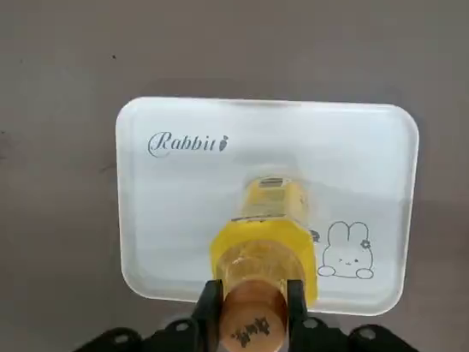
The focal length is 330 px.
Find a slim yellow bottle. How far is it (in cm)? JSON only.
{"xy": [263, 248], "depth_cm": 16.9}
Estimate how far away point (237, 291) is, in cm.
14.3
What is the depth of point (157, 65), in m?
0.34
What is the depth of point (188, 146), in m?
0.35
